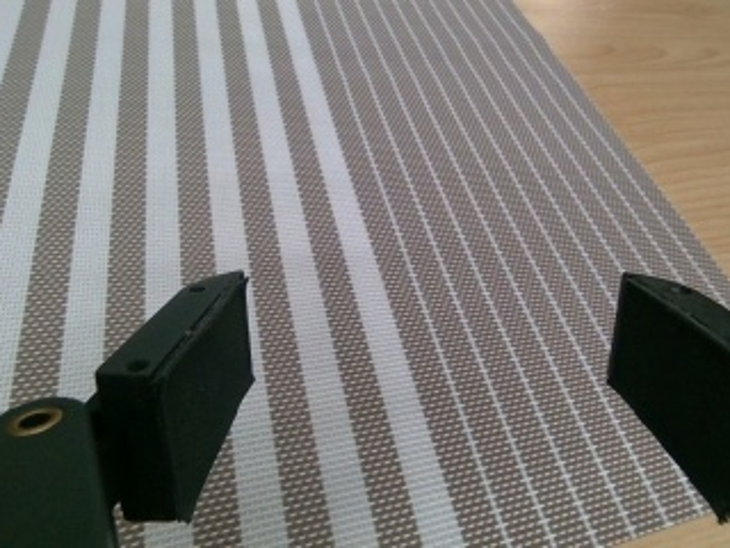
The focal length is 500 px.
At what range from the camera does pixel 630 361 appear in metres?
0.089

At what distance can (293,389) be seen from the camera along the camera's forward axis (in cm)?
15.1

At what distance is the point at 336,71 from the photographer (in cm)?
25.2

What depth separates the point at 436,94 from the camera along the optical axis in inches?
9.99

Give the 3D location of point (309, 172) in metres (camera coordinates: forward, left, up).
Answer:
(0.207, 0.023, 0.042)

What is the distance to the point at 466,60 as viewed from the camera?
0.279 meters

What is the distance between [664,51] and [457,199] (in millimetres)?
237

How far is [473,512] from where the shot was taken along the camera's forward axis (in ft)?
0.449

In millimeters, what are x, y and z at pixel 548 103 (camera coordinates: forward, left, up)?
(265, -100, 93)

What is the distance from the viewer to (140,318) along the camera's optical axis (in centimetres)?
15.8

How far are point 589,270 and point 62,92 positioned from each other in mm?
233

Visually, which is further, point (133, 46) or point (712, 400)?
point (133, 46)

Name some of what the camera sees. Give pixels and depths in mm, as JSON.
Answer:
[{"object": "placemat", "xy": [361, 250], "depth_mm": 187}]

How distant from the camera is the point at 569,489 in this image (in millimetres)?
144

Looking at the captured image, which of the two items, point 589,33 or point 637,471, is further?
point 589,33

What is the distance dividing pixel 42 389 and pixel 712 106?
0.366m

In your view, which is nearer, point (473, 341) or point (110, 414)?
point (110, 414)

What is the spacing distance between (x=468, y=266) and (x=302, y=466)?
0.095 m
